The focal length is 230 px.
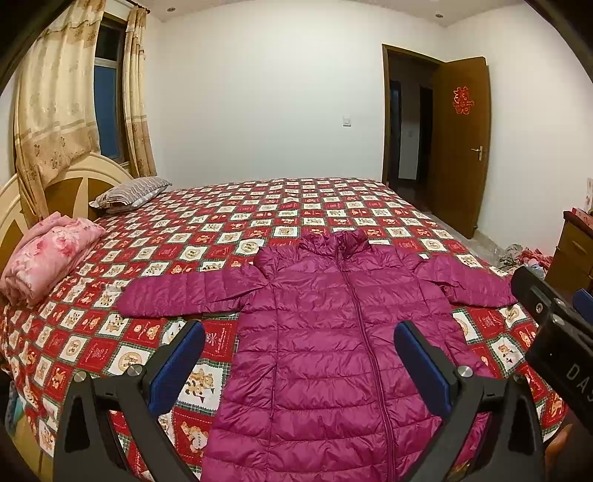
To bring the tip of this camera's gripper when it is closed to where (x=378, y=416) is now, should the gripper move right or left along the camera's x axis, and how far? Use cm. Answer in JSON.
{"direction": "right", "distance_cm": 10.0}

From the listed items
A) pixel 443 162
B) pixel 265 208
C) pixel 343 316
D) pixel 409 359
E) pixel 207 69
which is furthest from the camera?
pixel 443 162

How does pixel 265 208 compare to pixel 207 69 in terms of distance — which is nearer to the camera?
pixel 265 208

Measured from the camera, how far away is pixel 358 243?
1.920 feet

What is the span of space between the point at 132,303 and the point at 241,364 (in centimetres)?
31.0

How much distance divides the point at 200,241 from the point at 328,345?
555 millimetres

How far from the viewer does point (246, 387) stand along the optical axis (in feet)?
0.876

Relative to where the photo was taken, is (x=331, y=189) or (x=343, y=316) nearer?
(x=343, y=316)

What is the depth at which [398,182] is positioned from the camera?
3.687 metres

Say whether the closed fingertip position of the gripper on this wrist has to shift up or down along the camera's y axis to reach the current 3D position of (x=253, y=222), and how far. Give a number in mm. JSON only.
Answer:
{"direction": "up", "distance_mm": 158}

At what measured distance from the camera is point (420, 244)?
2.070ft

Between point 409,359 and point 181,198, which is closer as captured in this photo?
point 409,359

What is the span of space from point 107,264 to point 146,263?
0.638 feet

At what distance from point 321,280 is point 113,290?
0.545 meters

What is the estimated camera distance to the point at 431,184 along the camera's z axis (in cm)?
246.1

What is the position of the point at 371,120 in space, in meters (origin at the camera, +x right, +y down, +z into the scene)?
(0.741, -1.402, 1.981)

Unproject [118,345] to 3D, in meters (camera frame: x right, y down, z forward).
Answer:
(-0.348, 0.171, 0.310)

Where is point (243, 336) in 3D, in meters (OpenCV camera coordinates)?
(-0.091, 0.130, 0.347)

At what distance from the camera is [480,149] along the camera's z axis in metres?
1.496

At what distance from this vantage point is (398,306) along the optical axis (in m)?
0.395

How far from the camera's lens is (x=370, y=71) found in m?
1.696

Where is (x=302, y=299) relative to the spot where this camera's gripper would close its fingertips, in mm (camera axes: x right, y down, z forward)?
(6, 47, 298)

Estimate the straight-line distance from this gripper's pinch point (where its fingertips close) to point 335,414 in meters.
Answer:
0.199

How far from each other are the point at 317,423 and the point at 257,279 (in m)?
0.308

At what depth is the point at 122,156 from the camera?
1367 millimetres

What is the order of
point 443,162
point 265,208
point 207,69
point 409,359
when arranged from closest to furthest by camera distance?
point 409,359 → point 265,208 → point 207,69 → point 443,162

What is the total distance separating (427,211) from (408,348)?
10.148 ft
